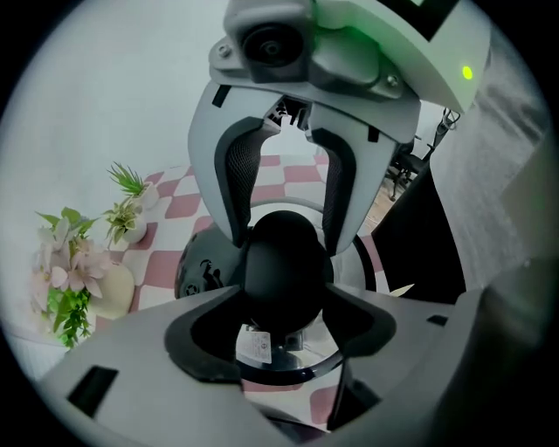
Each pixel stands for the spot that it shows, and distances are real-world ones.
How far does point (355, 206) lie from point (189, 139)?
129mm

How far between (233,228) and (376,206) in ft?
5.174

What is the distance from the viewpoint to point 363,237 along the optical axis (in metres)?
0.206

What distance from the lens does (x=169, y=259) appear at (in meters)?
0.178

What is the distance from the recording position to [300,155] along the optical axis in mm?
339

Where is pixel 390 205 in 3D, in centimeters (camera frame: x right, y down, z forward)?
(127.7, -17.5, 127.2)

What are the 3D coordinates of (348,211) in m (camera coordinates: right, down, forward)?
(0.051, -0.007, 0.093)

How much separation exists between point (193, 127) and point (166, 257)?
0.218m

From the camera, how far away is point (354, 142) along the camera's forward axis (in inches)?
2.56

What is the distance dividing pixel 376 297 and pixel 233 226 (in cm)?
10.9

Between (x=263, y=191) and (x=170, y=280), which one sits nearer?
(x=170, y=280)

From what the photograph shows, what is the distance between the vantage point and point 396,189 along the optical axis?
52.61 inches

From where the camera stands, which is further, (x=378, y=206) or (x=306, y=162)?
(x=378, y=206)

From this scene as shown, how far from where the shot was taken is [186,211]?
0.232 meters

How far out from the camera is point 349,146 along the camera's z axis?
0.067 meters

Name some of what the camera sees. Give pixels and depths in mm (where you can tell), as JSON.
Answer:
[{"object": "small green plant", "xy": [131, 206]}, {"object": "glass lid", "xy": [293, 374]}, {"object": "round black knob", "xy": [285, 261], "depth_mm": 89}]

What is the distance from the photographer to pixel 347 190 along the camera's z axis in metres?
0.085

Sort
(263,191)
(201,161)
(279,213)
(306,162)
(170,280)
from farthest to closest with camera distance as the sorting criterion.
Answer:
1. (306,162)
2. (263,191)
3. (170,280)
4. (279,213)
5. (201,161)
